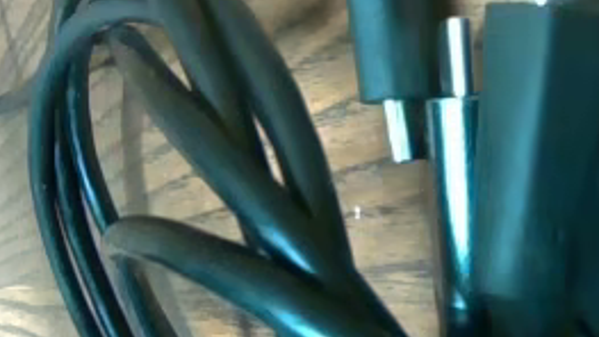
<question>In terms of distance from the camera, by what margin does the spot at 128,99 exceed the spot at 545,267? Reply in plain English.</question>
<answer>0.089 metres more distance.</answer>
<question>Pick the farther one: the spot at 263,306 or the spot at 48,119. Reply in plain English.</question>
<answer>The spot at 48,119 is further.</answer>
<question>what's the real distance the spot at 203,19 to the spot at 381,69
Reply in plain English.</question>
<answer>Straight line: 0.020 metres.</answer>
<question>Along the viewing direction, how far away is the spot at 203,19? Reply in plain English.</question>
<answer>It's roughly 0.081 metres from the lens.</answer>
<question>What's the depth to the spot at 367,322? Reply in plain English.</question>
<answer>Looks like 0.066 metres.</answer>
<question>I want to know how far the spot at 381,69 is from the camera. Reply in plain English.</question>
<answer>It's 0.080 metres away.</answer>
